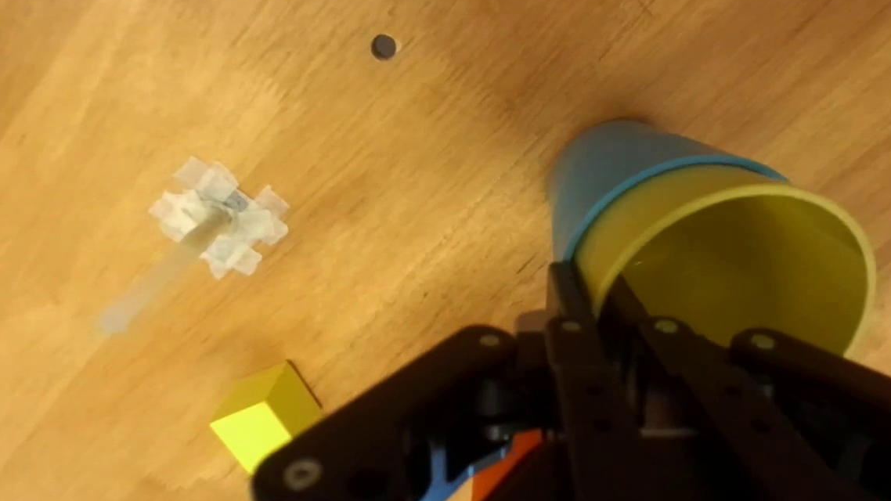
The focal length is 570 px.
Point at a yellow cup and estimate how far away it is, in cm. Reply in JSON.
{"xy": [737, 251], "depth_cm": 20.2}
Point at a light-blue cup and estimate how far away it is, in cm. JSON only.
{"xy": [619, 152], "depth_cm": 18.5}
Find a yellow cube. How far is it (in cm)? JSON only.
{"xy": [268, 410], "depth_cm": 24.9}
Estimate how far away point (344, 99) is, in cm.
22.6
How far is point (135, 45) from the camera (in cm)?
21.2
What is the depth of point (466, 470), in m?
0.12
